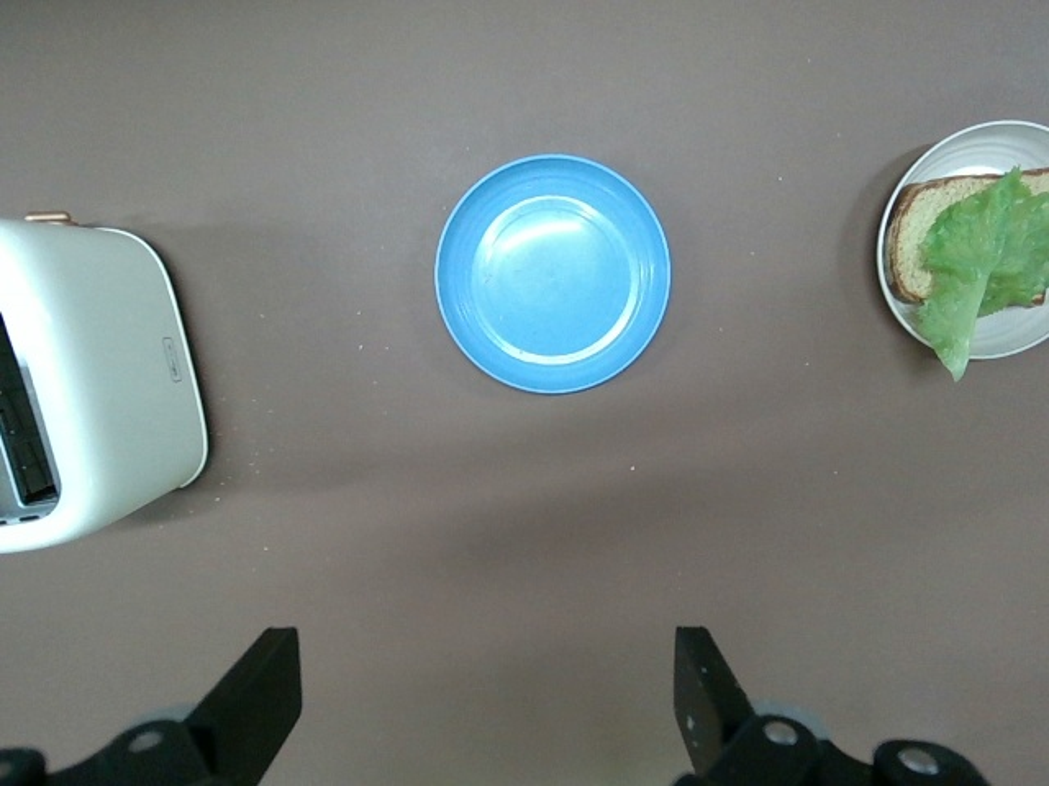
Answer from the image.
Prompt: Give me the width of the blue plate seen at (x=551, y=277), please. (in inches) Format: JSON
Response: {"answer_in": 7.9}

